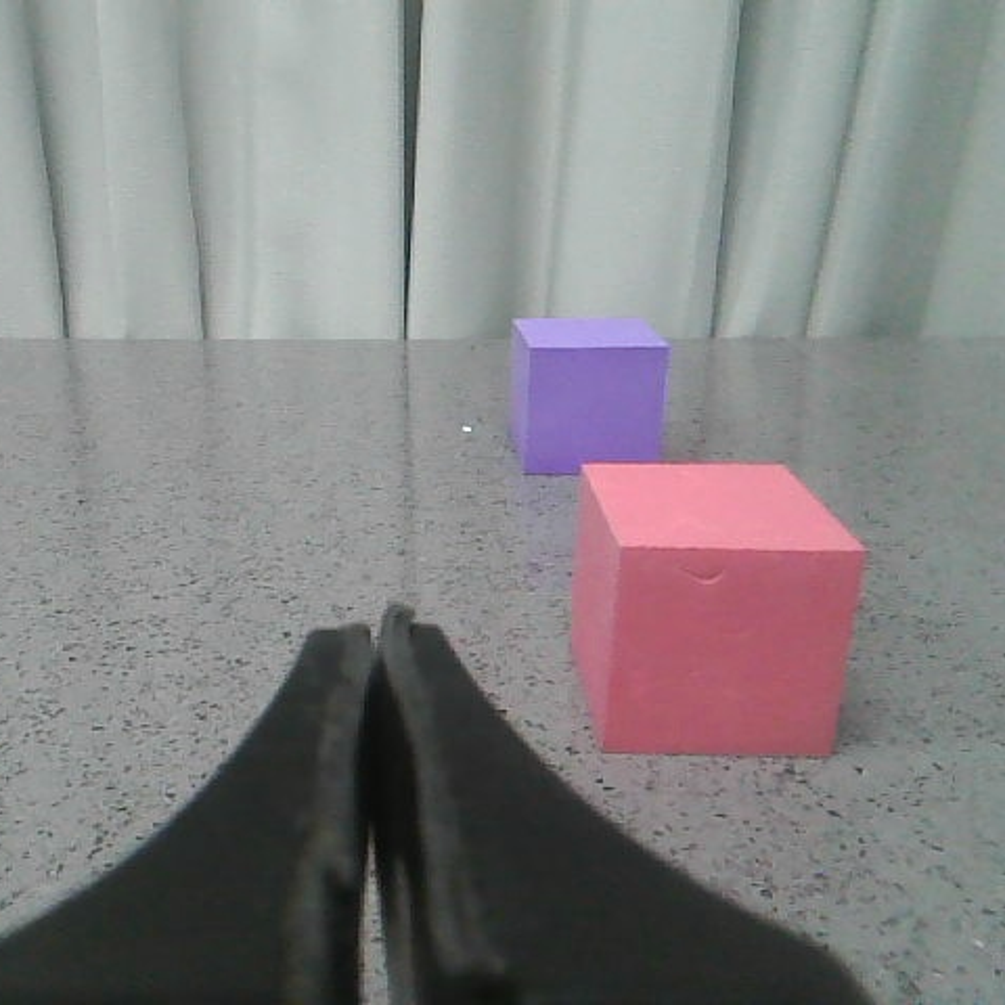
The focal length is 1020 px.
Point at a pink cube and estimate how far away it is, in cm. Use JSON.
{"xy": [717, 574], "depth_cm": 25.6}
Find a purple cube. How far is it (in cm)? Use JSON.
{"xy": [587, 375], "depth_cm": 45.1}
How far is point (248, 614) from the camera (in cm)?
35.0
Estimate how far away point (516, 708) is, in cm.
29.4
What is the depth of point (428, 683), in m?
0.103
